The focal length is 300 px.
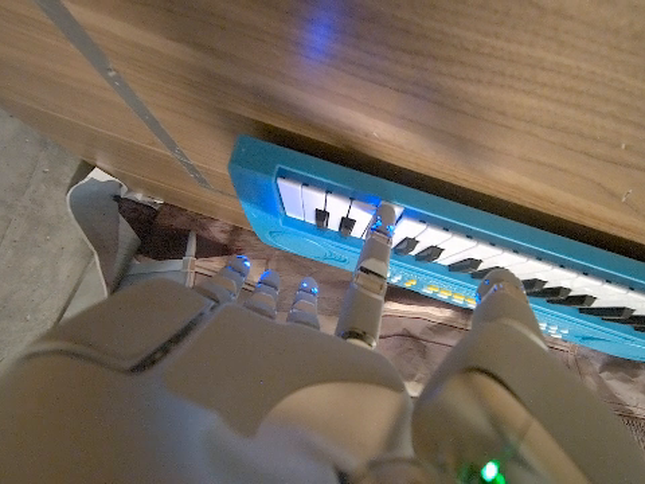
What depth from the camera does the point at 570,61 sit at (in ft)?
0.299

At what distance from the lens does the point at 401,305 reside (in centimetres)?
64.9

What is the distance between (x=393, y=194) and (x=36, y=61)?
9.60 inches

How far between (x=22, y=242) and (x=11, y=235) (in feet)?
0.063

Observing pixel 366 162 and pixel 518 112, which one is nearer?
pixel 518 112

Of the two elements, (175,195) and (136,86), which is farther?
(175,195)

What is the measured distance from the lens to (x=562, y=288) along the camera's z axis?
0.657ft

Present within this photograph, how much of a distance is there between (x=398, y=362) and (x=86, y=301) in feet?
2.051

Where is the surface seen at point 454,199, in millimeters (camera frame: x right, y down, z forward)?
(89, -26, 198)

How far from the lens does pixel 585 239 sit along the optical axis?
192mm

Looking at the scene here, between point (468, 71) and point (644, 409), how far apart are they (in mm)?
1013

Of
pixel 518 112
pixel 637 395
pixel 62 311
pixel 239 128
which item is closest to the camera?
pixel 518 112

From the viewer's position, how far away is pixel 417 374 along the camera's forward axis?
0.656 metres

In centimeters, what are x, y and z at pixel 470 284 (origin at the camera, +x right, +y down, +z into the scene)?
(12.0, 3.2, 23.6)

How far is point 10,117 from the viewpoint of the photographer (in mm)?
373

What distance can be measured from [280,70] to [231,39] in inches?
0.86

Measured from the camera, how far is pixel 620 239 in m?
0.179

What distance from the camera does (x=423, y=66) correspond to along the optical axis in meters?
0.110

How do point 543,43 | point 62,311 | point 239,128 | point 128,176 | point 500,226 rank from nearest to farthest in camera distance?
point 543,43, point 500,226, point 239,128, point 128,176, point 62,311

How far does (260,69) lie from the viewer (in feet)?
0.462

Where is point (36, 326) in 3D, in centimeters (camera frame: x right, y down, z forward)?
(-46.6, 12.8, 50.6)

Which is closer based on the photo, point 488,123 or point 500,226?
point 488,123

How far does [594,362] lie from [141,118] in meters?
1.004
